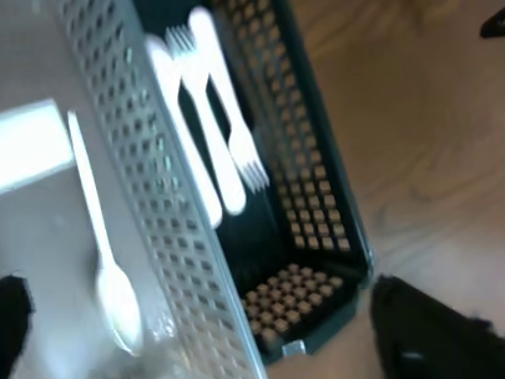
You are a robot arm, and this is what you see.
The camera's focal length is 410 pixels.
The approach-axis offset between the TCP and the white label is 17.4 cm.
The lateral offset of the white label from the gripper fingertips is 11.9 cm to the left.
